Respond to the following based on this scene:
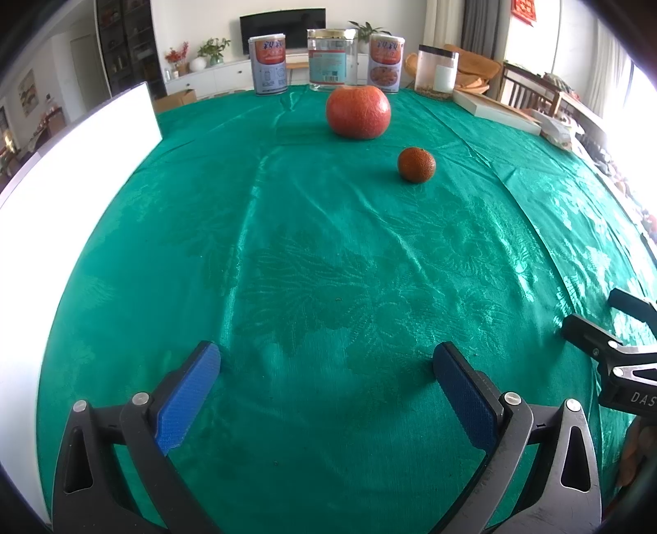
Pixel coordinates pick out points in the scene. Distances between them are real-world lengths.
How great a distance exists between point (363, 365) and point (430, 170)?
0.15m

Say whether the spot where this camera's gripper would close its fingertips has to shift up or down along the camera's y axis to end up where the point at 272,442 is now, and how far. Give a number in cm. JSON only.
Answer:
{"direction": "down", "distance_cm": 3.5}

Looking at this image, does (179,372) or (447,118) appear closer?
(179,372)

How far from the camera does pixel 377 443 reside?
0.280ft

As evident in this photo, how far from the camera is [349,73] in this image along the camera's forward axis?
0.34 meters

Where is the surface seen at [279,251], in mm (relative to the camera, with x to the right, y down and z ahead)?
(-27, -12, 145)

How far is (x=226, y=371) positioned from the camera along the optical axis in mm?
104

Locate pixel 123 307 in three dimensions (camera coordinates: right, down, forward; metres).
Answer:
(-0.127, 0.022, 0.121)

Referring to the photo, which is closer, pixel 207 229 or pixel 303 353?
pixel 303 353

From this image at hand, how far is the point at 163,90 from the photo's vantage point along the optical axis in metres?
1.81

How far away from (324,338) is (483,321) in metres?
0.09

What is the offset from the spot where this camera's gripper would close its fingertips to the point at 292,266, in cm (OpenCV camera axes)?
(-1.8, -3.8, 0.8)

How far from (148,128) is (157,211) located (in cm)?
17.6

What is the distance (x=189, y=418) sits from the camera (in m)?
0.07

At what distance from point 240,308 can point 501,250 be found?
17.1 cm

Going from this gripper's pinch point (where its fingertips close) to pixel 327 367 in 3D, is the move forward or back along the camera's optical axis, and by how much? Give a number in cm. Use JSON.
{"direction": "back", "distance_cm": 2.5}

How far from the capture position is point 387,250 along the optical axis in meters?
0.14

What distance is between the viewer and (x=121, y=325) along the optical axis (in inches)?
4.46

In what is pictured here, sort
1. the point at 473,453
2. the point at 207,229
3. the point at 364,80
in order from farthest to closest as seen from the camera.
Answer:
1. the point at 364,80
2. the point at 207,229
3. the point at 473,453

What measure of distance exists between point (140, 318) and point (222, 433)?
8.2 cm

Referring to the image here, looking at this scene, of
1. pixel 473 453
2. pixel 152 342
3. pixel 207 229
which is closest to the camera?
pixel 473 453

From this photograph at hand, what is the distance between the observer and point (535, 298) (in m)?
0.12

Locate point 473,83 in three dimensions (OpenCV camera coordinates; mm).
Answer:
(1008, -1291, 1142)

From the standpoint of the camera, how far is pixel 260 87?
347 mm

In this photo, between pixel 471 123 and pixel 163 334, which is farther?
pixel 471 123

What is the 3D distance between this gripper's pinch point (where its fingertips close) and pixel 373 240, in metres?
0.06

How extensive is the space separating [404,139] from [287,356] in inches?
9.69
